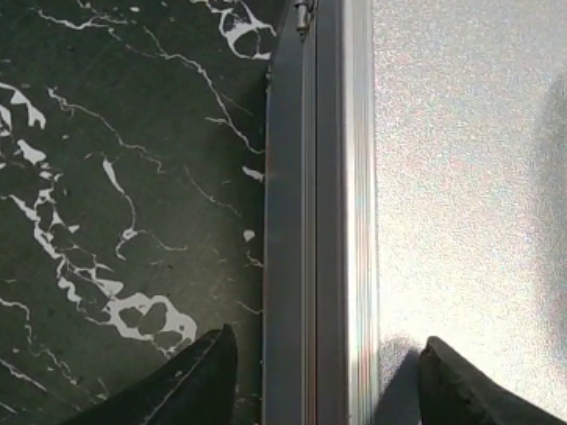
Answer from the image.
**Question:** Calculate the distance from the spot at pixel (186,336) to the spot at pixel (491,332). Give it in millimeters. Just the number.
**Answer:** 176

**Question:** Ranking the spot at pixel (138,322) and the spot at pixel (491,332) by distance from the camera, which comes out farther?
**Answer:** spot at pixel (138,322)

**Question:** What's nearer the camera in this picture, the spot at pixel (36,339) or the spot at pixel (192,388)?
**Answer:** spot at pixel (192,388)

**Question:** Depth estimate for the spot at pixel (249,142), please. Give it in millimeters. Just the number.
**Answer:** 327

